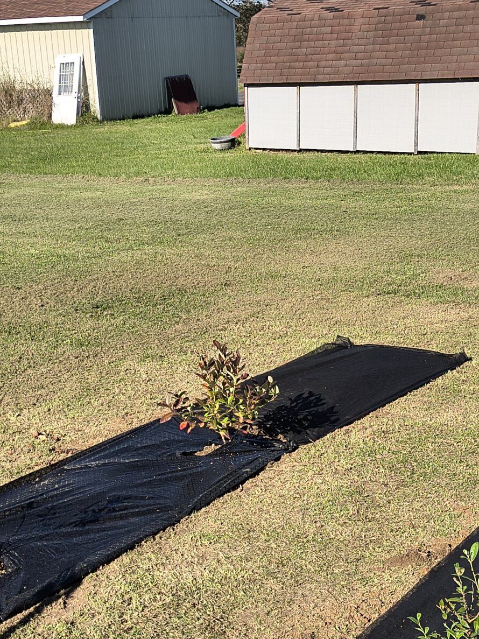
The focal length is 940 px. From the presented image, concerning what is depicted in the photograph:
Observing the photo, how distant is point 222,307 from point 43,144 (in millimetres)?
15995

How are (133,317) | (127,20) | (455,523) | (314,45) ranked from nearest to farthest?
(455,523)
(133,317)
(314,45)
(127,20)

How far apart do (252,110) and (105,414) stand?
1527 centimetres

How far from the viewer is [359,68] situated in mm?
19120

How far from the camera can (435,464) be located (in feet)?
17.6

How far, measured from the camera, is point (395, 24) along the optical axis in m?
19.0

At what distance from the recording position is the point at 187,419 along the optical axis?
558 cm

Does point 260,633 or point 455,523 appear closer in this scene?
point 260,633

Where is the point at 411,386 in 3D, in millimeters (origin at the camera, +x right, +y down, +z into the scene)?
(1204, 471, 6525)

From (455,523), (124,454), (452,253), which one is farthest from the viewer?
(452,253)

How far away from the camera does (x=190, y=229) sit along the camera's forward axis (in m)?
13.0

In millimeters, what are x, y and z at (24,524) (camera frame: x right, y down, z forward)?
(-1092, 1045, 4784)

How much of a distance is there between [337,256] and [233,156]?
9.66m

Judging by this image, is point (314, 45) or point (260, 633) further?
point (314, 45)

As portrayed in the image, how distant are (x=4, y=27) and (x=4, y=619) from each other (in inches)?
1047

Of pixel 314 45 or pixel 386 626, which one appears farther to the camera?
pixel 314 45

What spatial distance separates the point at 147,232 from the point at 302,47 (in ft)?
28.7

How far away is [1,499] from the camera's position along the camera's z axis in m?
5.06

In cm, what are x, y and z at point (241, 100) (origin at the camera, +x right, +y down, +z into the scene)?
(10, -769, 3442)

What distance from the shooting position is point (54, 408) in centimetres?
650

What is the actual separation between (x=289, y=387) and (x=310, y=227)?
6.48m

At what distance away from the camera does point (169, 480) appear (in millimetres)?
5205

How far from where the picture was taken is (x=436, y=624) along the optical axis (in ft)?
12.1
